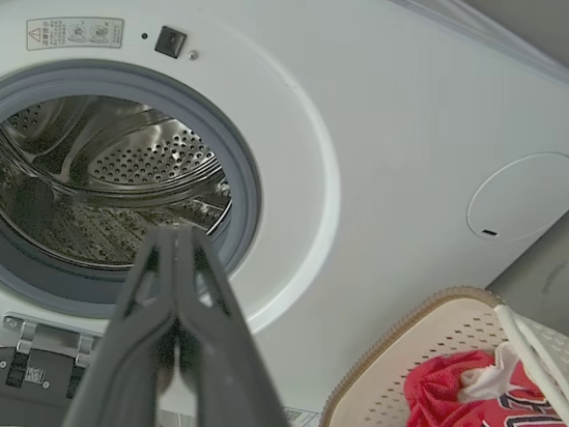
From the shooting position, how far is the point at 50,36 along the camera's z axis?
396 mm

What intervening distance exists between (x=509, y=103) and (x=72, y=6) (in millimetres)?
389

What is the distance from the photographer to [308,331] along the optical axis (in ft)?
2.170

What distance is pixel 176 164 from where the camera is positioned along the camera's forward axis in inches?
36.80

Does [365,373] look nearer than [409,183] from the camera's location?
No

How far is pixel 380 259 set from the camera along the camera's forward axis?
600 mm

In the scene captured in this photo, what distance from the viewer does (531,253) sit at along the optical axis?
26.32 inches

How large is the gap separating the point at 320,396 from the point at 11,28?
62.7cm

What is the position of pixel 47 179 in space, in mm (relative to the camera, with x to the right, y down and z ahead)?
(-451, -66, 910)

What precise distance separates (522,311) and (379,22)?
1.313ft

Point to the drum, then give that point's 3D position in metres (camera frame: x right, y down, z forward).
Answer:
(101,175), at (-0.348, -0.073, 0.926)

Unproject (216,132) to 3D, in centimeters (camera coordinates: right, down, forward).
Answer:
(-6.5, -7.7, 48.0)

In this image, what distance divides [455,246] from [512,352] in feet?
0.402

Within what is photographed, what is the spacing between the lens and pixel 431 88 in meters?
0.478

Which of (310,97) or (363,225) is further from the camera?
(363,225)

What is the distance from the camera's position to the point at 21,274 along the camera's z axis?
567mm

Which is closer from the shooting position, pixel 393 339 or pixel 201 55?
pixel 201 55

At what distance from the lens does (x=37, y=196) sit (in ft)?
2.733
